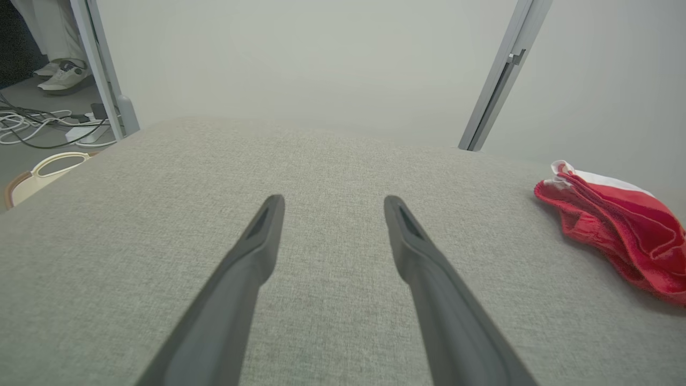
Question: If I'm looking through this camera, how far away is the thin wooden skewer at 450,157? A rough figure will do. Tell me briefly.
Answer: I'd need a view that shows the thin wooden skewer, and this one doesn't.

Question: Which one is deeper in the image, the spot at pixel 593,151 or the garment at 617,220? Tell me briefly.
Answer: The spot at pixel 593,151 is farther.

